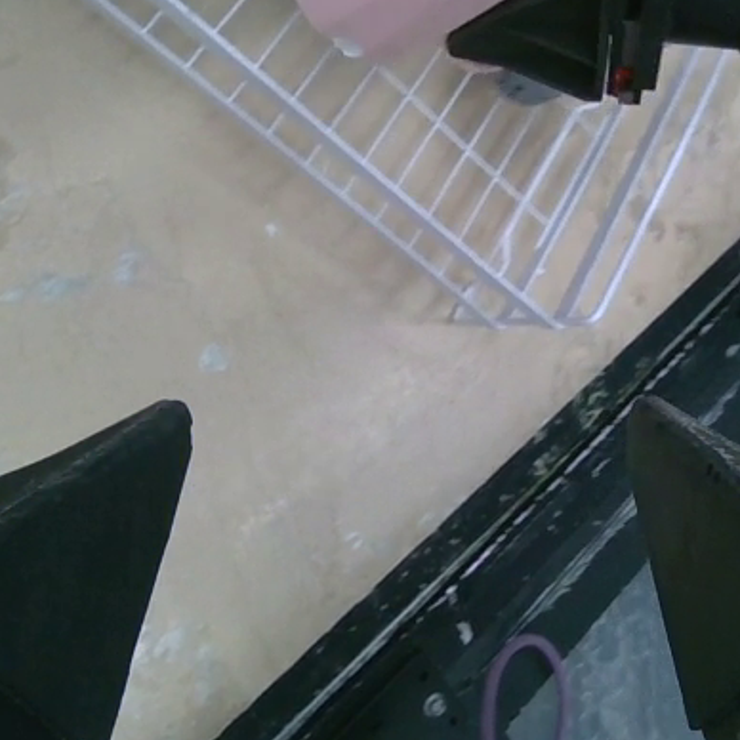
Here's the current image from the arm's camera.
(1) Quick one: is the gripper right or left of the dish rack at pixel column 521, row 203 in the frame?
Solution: Left
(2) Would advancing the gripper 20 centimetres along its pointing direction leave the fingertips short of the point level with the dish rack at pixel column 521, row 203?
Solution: Yep
